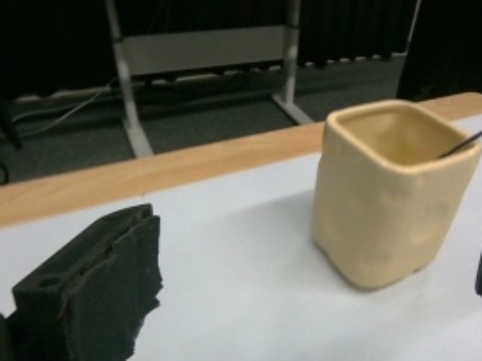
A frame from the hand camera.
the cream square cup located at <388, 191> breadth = 100 mm
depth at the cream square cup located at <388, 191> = 226 mm
